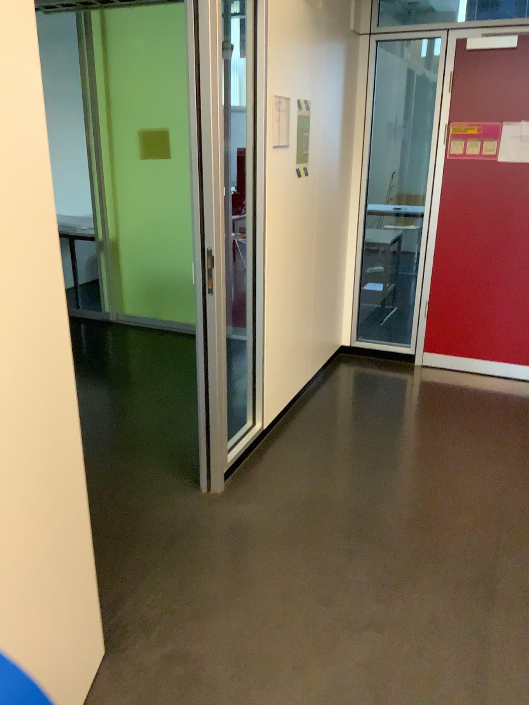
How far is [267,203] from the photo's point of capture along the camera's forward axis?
8.93 ft

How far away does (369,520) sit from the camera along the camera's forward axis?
2.48 m

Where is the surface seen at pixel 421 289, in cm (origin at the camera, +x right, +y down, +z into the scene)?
(110, -39, 407)

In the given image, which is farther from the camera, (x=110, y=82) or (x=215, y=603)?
(x=110, y=82)

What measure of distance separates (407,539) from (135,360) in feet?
8.13

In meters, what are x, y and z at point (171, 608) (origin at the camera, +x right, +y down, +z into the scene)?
(-0.32, 0.90, 2.00)

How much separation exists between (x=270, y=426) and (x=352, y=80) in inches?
90.1

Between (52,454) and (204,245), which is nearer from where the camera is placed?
(52,454)

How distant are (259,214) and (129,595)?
5.46 ft

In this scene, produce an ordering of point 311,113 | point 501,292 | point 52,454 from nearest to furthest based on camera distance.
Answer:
point 52,454 → point 311,113 → point 501,292

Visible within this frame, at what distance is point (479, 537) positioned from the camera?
2.37 meters

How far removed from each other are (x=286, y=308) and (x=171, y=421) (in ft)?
3.04

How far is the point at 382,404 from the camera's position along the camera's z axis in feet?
11.7

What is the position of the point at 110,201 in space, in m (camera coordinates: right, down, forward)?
(-1.28, -1.20, 4.88)

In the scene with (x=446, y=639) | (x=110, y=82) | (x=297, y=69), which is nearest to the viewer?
(x=446, y=639)

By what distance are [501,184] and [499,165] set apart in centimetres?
12

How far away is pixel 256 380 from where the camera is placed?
302cm

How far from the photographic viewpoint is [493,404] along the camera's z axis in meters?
3.57

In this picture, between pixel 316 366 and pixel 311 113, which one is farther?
pixel 316 366

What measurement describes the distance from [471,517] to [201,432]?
1220mm

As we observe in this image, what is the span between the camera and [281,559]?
7.35ft

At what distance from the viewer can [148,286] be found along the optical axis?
4.96 m

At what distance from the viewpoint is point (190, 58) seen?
2.11 metres
